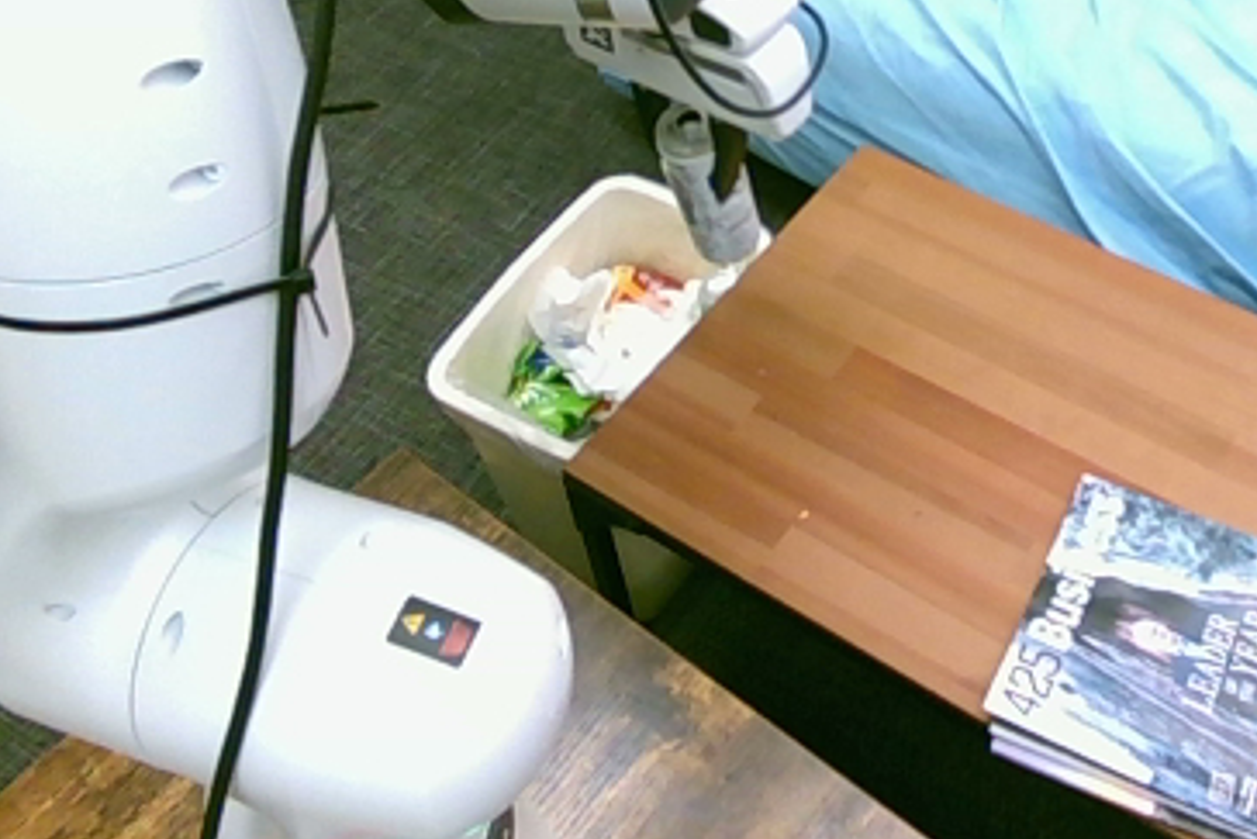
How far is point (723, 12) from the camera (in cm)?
87.6
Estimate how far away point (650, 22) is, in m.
0.793
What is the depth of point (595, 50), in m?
1.002
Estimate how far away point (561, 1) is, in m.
0.782
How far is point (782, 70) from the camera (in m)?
0.902
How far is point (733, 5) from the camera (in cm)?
88.0
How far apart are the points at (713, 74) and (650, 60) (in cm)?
5.9
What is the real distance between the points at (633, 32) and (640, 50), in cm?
1.3
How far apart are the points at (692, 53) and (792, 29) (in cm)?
7.6
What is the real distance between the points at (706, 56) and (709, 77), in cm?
1.5
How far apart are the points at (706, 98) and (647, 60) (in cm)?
5.4
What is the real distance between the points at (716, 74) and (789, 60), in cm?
5.8
